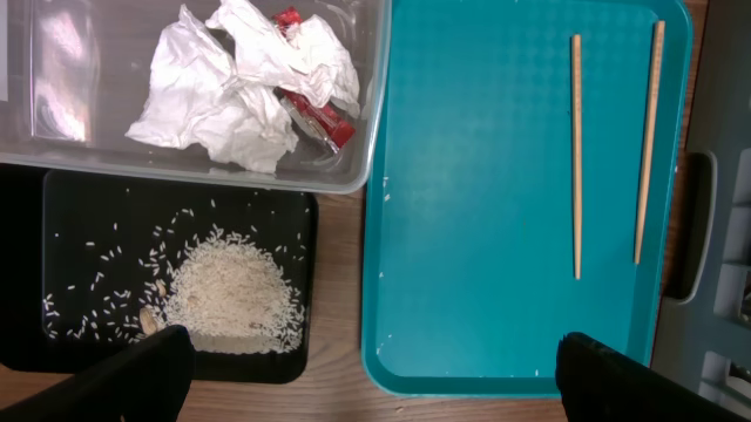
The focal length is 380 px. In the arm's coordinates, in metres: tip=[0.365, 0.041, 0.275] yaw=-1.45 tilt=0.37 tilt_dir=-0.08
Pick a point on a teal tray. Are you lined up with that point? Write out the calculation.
Teal tray: at (475, 299)
Where the gripper would land: (353, 220)
Error right in the image ≈ 0.126 m
Error up in the image ≈ -0.082 m
Image right, in the arm's axes = (cos(yaw), sin(yaw)) = (cos(-1.45), sin(-1.45)) = (0.121, -0.993)
Image up, in the arm's axes = (-sin(yaw), cos(yaw)) = (0.993, 0.121)
Move = error right * image right + error up * image up = 0.126 * (0.121, -0.993) + (-0.082) * (0.993, 0.121) = (-0.066, -0.135) m
Target = tip + move = (0.365, 0.041) + (-0.066, -0.135) = (0.299, -0.094) m
Length of the move = sqrt((-0.066)^2 + (-0.135)^2) = 0.150 m
Lined up (within 0.02 m)? 0.150 >= 0.02, so no
